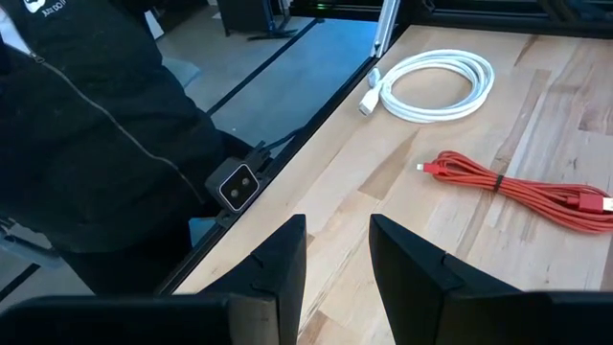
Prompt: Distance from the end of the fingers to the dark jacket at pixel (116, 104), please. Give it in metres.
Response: 0.414

